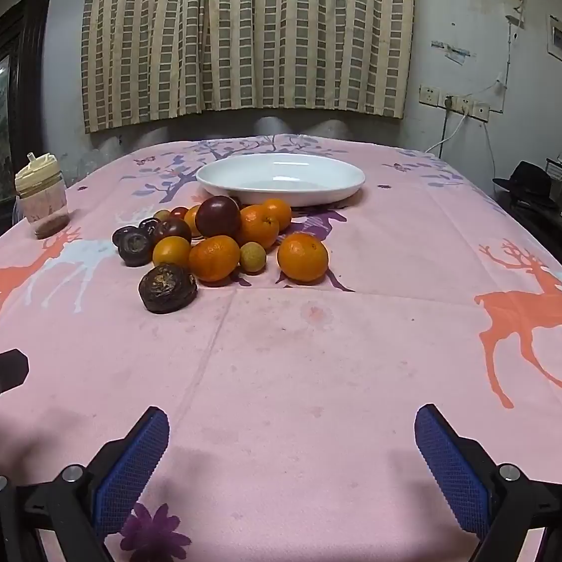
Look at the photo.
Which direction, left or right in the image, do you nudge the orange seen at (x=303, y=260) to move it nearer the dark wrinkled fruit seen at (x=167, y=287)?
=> left
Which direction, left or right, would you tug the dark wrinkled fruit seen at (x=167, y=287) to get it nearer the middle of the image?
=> right
